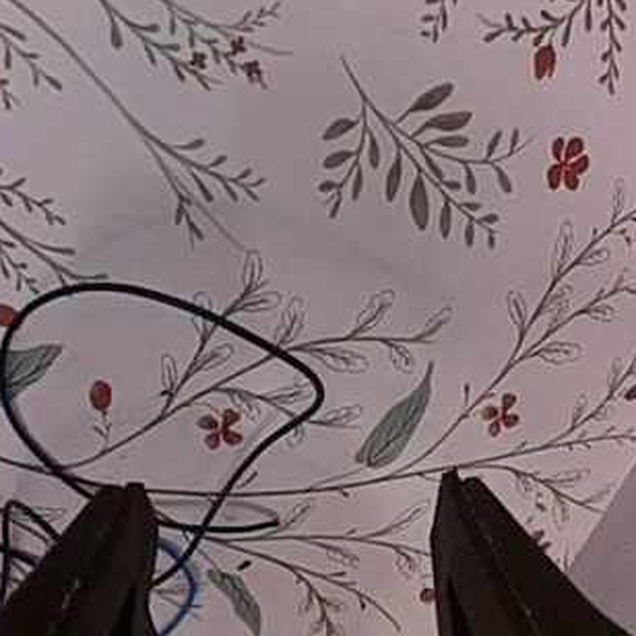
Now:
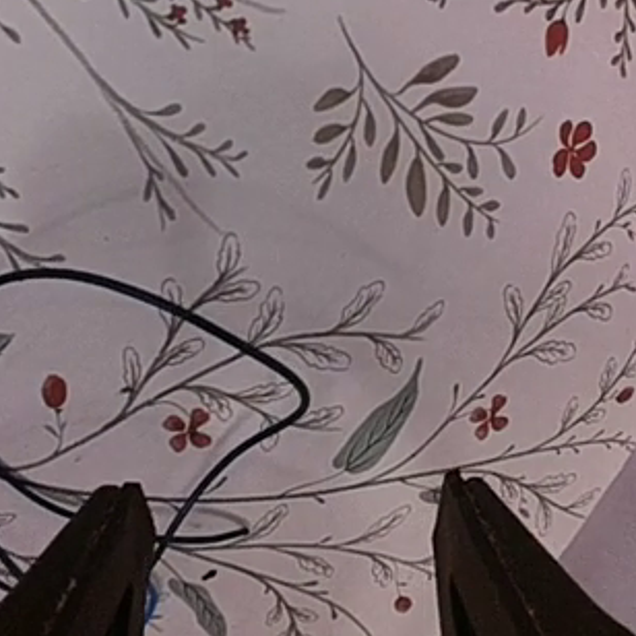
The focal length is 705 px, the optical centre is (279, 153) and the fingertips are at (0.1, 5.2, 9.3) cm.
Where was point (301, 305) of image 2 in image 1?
[319, 313]
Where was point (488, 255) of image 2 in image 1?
[490, 263]
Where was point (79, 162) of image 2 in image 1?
[117, 192]
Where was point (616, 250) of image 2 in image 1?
[614, 256]
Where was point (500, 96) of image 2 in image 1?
[494, 118]
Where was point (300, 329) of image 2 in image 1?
[319, 335]
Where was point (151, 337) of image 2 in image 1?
[186, 345]
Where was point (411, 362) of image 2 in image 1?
[423, 364]
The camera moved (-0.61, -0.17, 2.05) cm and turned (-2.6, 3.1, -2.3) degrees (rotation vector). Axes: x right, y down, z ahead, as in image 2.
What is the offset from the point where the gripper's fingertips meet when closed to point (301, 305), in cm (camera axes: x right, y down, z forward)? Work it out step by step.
In image 1: (319, 313)
Lens distortion: small
Corrected for the turn = (319, 313) rotated by (2.6, -3.1, 2.3) degrees = (275, 280)
Disparity in x = 275 − 301 = -26 px
Pixels from centre = 275 − 279 = -4 px
Depth = (focal length × move right − pixels from centre × move ahead) ÷ disparity = (705 × (-0.61) − (-4) × 2.05) ÷ (-26) = (-430.05 − (-8.2)) ÷ (-26) = -421.85 ÷ (-26) = 16.2 cm
Right of the camera = (x − centre x) × depth ÷ focal length = (301 − 279) × 16.2 ÷ 705 = 0.5 cm
Down from the camera = (y − centre y) × depth ÷ focal length = (305 − 153) × 16.2 ÷ 705 = 3.5 cm
From the fingertips = (right, down, depth) − fingertips = (0.5, 3.5, 16.2) − (0.1, 5.2, 9.3) = (0.4, -1.7, 6.9) cm
Between the fingers? no
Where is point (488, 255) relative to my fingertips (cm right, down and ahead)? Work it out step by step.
In image 1: (490, 263)
Lens distortion: small
Corrected for the turn = (490, 263) rotated by (2.6, -3.1, 2.3) degrees = (444, 237)
Disparity in x = 444 − 488 = -44 px
Pixels from centre = 444 − 279 = 165 px
Depth = (focal length × move right − pixels from centre × move ahead) ÷ disparity = (705 × (-0.61) − 165 × 2.05) ÷ (-44) = (-430.05 − 338.25) ÷ (-44) = -768.3 ÷ (-44) = 17.5 cm
Right of the camera ≈ 5.4 cm
Down from the camera ≈ 2.6 cm
From the fingertips = (right, down, depth) − fingertips = (5.4, 2.6, 17.5) − (0.1, 5.2, 9.3) = (5.3, -2.6, 8.2) cm
Between the fingers? no
